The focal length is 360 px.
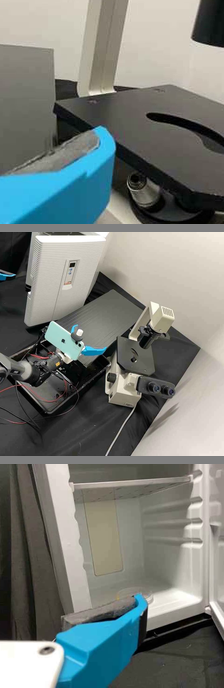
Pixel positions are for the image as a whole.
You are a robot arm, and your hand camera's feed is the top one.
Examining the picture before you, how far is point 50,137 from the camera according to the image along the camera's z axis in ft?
1.205

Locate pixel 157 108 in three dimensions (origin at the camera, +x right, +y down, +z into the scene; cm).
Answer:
(4.4, -0.4, 37.2)

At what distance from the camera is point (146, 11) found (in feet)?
3.400

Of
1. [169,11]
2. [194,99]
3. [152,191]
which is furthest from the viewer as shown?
[169,11]

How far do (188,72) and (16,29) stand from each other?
1.723 feet

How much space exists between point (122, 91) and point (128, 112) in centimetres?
6.2

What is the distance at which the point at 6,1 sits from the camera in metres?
0.982

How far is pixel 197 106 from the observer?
394 millimetres

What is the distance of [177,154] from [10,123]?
0.622 ft

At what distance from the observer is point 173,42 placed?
107.8cm

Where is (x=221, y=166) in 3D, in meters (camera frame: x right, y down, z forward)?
(0.076, 0.038, 0.272)

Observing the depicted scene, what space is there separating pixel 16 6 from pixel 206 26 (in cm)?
81.9

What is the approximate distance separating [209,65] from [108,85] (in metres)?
0.697

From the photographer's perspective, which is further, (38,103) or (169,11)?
(169,11)

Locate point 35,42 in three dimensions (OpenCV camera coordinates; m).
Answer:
(-0.222, -0.205, 1.035)

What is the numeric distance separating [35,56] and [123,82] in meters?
0.493

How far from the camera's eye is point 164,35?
1068mm

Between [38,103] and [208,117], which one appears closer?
[208,117]

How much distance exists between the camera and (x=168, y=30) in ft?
3.491

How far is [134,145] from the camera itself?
28.1 cm

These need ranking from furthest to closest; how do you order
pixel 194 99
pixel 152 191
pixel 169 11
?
pixel 169 11 → pixel 194 99 → pixel 152 191

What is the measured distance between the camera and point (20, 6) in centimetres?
99.2

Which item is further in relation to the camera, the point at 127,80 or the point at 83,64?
the point at 127,80
